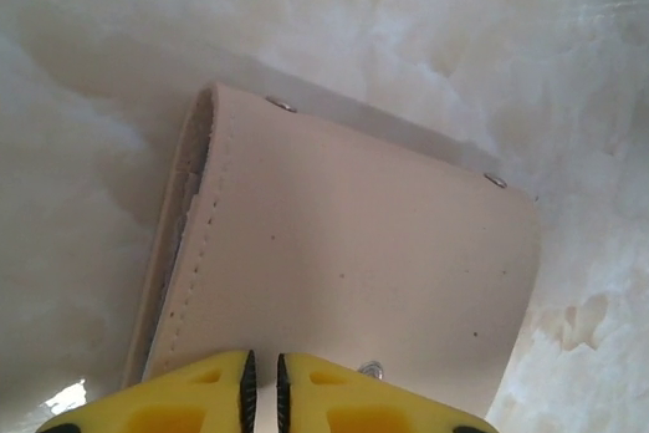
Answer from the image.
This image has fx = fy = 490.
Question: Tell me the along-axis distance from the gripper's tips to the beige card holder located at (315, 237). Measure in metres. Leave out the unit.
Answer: 0.014

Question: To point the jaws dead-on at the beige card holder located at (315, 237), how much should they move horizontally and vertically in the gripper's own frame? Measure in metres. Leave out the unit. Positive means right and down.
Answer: 0.010, -0.023

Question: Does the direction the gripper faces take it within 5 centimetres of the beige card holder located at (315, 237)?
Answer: Yes

